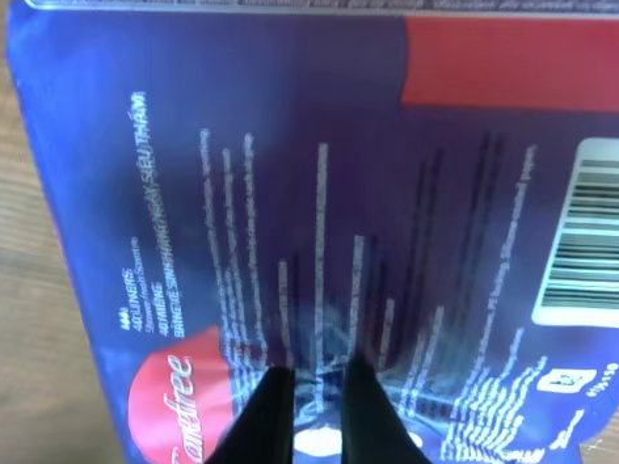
Give an estimate of the distance between the spot at column 11, row 434 and the spot at column 34, row 421. (Unit: cm) Just the number. 2.6
40 cm: is the spot at column 25, row 342 farther than that from the camera? nope
I'd like the distance from the camera to the spot at column 38, row 184. (Unit: cm) Just the number. 14.5
I want to know how far the spot at column 34, row 421 is from the camera. (Unit: cm) Just the number. 22.4
Let me check the distance from the spot at column 25, row 342 to the spot at column 38, row 184. (Unit: cm) Just the number. 8.8
Is the spot at column 11, row 434 more remote from the camera than the spot at column 353, row 351? yep
between the spot at column 387, row 417 and the spot at column 12, row 422 which is further from camera spot at column 12, row 422
